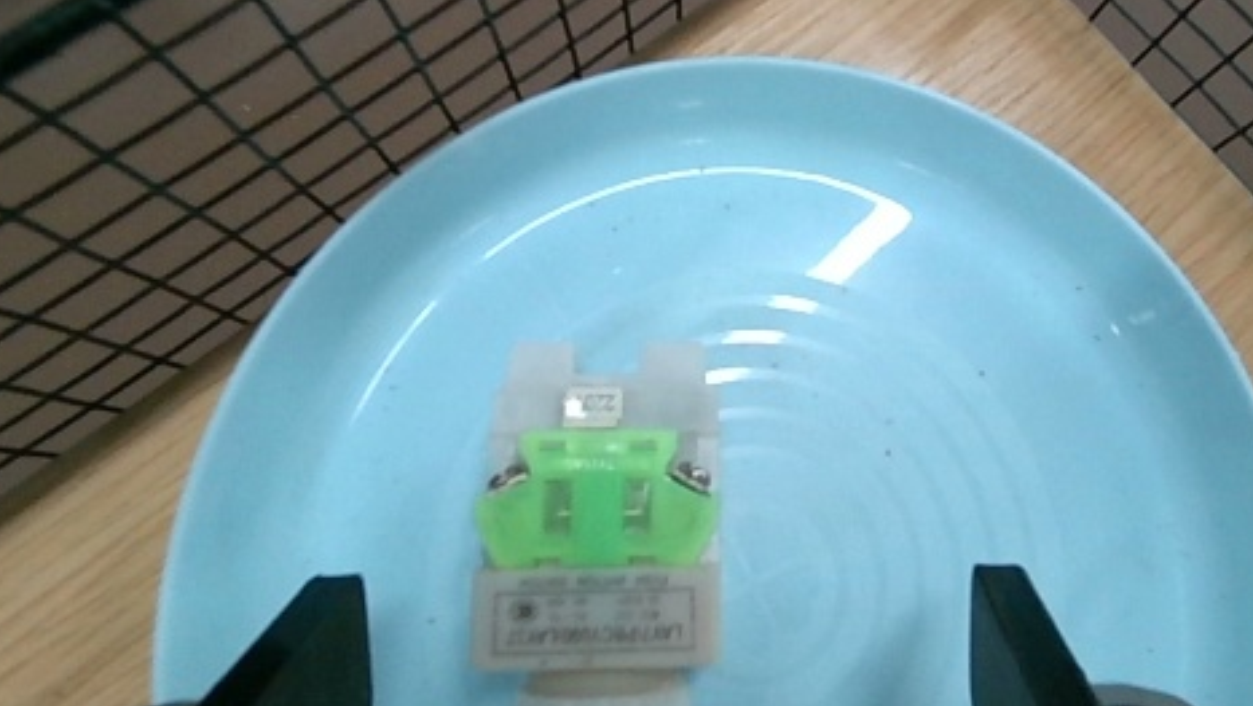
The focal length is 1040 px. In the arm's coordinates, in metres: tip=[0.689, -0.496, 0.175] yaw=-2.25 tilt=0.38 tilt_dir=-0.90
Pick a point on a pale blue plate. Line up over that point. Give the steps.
Pale blue plate: pixel (975, 371)
Where the gripper would land: (675, 595)
Error right in the picture ≈ 0.057 m
Error up in the picture ≈ 0.037 m
Picture right, in the arm's axes = (cos(yaw), sin(yaw)) = (cos(-2.25), sin(-2.25)) = (-0.628, -0.778)
Picture up, in the arm's axes = (-sin(yaw), cos(yaw)) = (0.778, -0.628)
Move = error right × picture right + error up × picture up = 0.057 × (-0.628, -0.778) + 0.037 × (0.778, -0.628) = (-0.007, -0.068) m
Goal = tip + move = (0.689, -0.496) + (-0.007, -0.068) = (0.682, -0.564) m
Distance to move = √((-0.007)² + (-0.068)²) = 0.068 m
Lined up before moving (within 0.02 m)? 0.068 ≥ 0.02, so no
